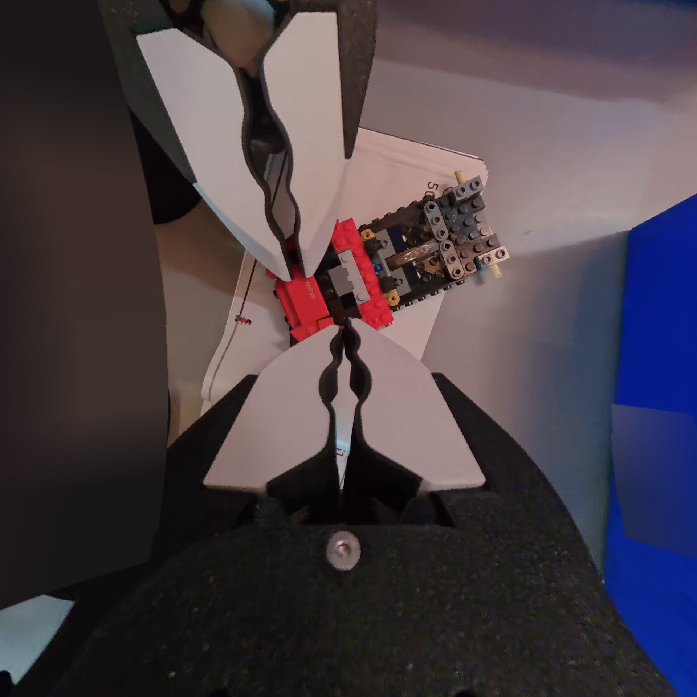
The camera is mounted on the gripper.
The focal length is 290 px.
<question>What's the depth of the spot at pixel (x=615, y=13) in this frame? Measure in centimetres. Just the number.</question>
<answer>16.4</answer>
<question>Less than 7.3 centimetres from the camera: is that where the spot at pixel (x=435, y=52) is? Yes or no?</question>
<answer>No.</answer>
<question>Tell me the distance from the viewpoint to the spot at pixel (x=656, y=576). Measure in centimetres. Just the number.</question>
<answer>14.1</answer>
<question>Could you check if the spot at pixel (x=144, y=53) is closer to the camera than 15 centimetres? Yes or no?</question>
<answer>Yes.</answer>
